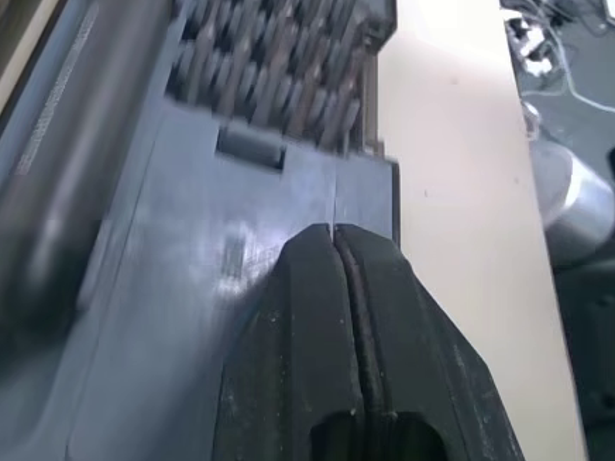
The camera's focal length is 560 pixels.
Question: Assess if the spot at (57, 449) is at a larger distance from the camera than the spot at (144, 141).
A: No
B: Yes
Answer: A

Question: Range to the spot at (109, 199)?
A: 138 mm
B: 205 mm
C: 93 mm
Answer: C

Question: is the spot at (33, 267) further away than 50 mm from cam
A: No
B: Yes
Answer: B

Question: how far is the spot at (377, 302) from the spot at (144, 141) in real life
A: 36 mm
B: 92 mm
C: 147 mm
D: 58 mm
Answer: D

